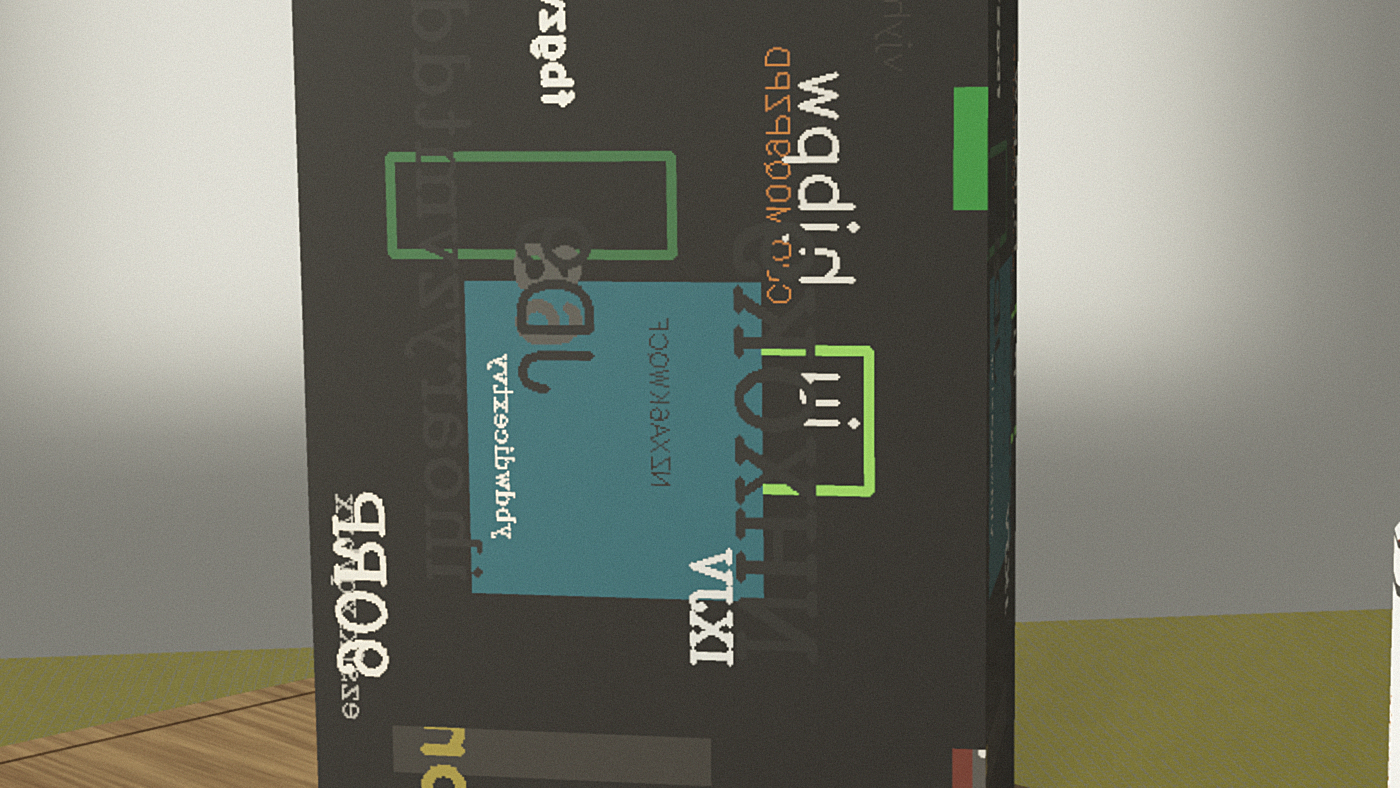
Of the spot at [459, 492] and the spot at [1018, 681], which has the smaller depth? The spot at [459, 492] is closer to the camera.
How far back from the lens is the spot at [1171, 726]? Its depth is about 436.2 cm.
From where the camera stands, is the spot at [1374, 684] or the spot at [719, 284] closer? The spot at [719, 284] is closest.
Depth estimate for the spot at [444, 542], please. Maybe 38.4 cm.
Range to the spot at [802, 186]? About 36.6 cm from the camera.
